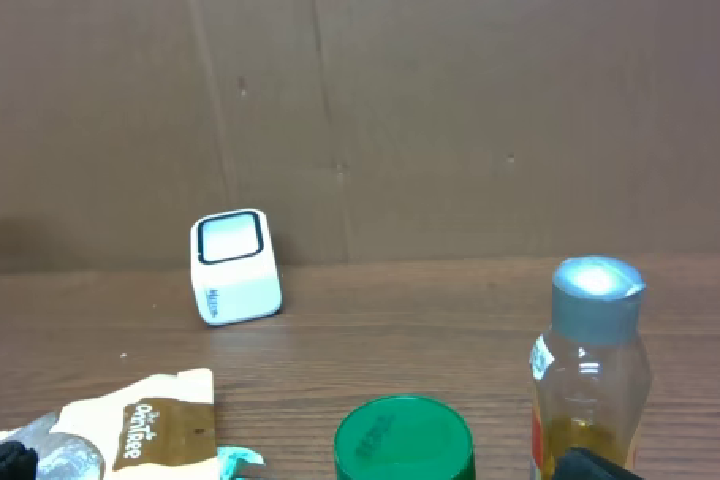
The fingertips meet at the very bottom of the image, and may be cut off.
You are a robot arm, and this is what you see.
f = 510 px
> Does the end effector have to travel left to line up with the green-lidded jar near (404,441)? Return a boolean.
false
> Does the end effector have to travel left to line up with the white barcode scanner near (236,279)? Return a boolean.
true
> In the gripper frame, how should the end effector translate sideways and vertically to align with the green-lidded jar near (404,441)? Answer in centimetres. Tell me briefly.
It's 4.5 cm to the right and 9.7 cm down.
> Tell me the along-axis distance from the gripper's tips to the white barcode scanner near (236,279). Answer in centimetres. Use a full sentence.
Along where the gripper points, the separation between its tips and the white barcode scanner near (236,279) is 41.7 cm.
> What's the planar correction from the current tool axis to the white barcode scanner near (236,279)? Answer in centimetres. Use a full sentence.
The gripper should go 7.6 cm to the left and 14.8 cm down.
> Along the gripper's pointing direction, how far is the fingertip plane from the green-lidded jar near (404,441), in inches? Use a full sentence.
The approach-axis offset between the TCP and the green-lidded jar near (404,441) is 4.6 in.
